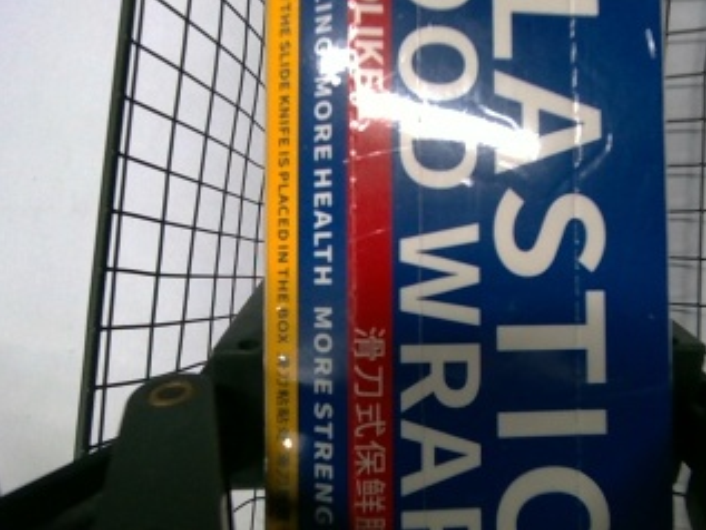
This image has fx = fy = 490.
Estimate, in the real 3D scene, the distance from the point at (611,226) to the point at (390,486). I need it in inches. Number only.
1.5
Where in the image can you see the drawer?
No drawer in this image
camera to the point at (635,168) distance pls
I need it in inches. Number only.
2.1
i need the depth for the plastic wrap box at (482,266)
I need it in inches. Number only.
2.1
